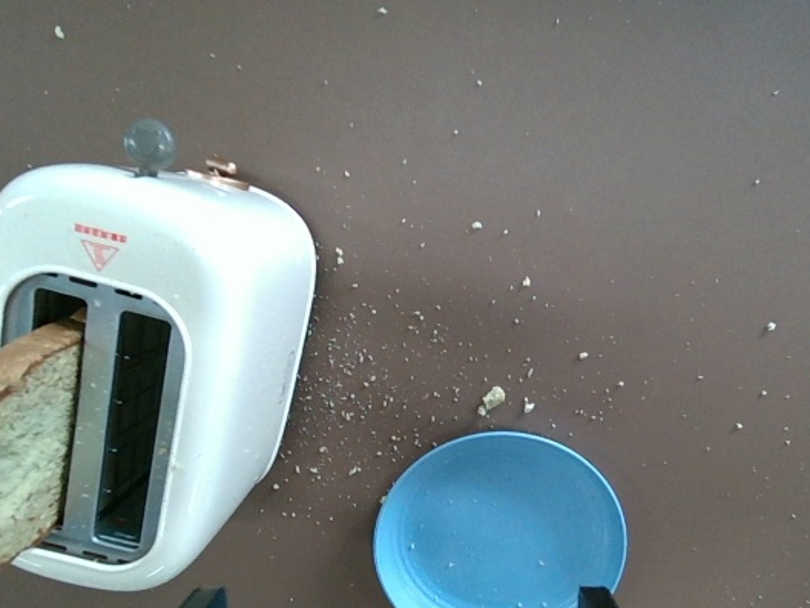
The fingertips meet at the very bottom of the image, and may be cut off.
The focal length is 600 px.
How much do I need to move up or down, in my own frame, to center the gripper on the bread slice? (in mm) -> up 40 millimeters
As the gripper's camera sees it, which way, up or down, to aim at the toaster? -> up
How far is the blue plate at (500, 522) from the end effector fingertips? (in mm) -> approximately 323 millimeters
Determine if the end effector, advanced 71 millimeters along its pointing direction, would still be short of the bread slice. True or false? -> true
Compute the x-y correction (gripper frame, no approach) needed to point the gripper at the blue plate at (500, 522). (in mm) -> right 57 millimeters / down 83 millimeters
